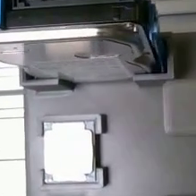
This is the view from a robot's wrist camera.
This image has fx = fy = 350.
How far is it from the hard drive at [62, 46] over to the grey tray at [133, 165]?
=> 154 mm.
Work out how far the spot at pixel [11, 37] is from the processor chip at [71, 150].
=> 148 mm.
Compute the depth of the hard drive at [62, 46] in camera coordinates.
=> 197 mm.
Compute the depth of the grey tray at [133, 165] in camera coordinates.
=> 312 mm.
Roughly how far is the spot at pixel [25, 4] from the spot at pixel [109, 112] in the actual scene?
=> 155 mm.
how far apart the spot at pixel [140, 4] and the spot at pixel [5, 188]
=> 238 mm.
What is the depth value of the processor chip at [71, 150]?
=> 313 mm.
